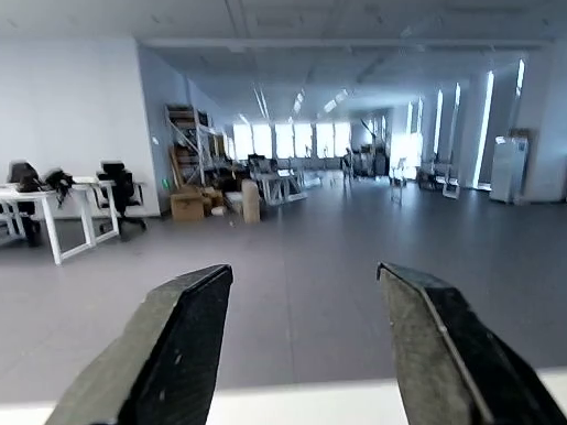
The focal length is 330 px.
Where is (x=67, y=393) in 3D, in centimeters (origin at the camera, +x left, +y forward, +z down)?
(3.7, 5.6, 3.1)

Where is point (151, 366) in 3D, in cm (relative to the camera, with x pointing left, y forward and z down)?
(2.3, 5.7, 2.7)

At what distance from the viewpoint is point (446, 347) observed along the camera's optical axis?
2.20 inches

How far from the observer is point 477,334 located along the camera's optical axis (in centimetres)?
5.8

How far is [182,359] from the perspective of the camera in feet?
0.214

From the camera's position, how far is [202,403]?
7.2cm

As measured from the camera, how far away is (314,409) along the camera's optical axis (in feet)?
1.269

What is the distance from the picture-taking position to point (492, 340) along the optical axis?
5.7 centimetres

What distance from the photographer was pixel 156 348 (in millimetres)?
60

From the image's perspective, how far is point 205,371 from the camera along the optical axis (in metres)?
0.076

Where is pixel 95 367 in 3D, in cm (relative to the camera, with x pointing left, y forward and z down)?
(3.3, 5.9, 2.7)

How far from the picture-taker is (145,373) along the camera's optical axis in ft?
0.183
